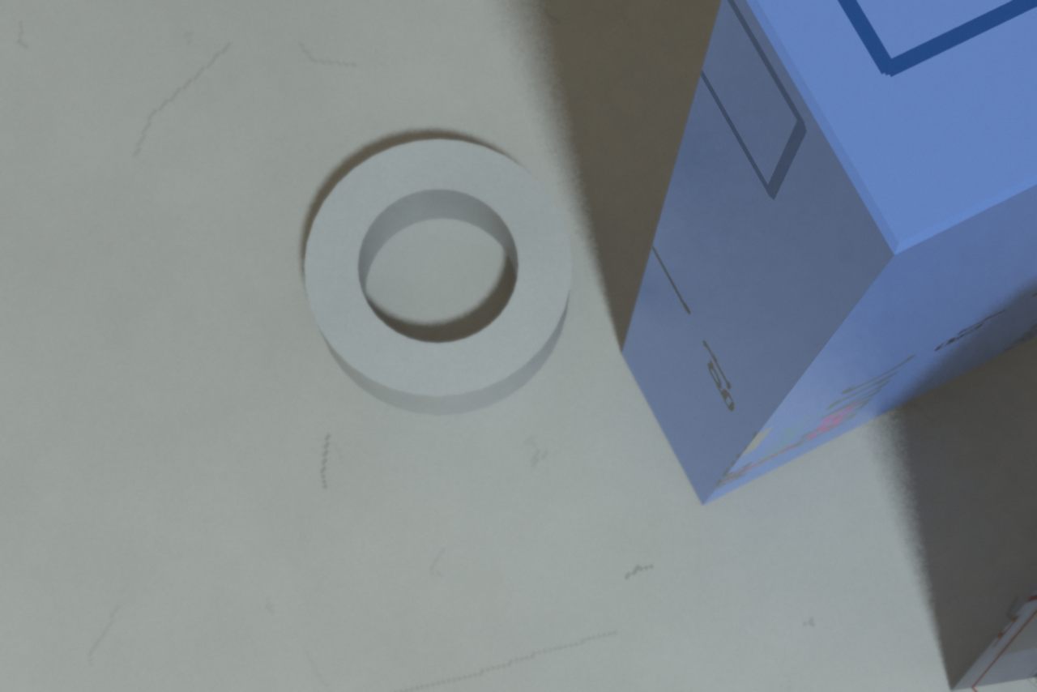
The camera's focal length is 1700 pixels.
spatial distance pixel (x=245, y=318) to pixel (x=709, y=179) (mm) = 152
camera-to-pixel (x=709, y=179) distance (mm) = 228
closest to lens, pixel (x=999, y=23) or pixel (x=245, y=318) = pixel (x=999, y=23)
